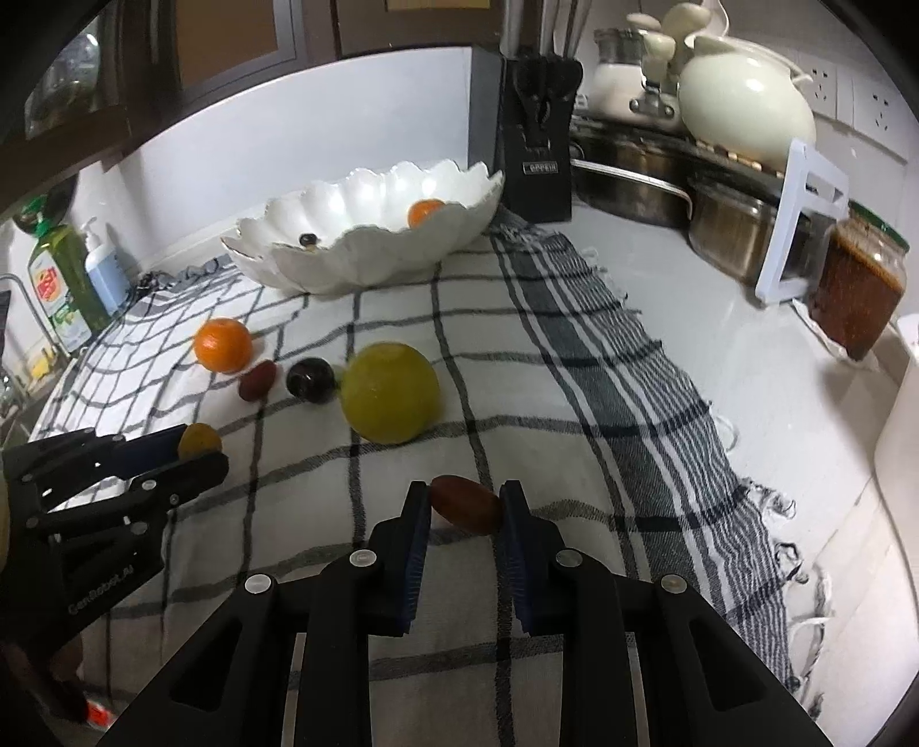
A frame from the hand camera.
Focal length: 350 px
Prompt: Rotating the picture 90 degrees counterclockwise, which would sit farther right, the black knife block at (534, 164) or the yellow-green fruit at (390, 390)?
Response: the yellow-green fruit

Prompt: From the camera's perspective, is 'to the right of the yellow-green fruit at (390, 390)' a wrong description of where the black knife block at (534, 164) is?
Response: no

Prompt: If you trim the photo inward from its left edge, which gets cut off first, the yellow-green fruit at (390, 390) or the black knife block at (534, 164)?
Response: the yellow-green fruit

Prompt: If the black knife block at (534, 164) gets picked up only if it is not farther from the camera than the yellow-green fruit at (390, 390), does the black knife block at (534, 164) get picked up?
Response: no

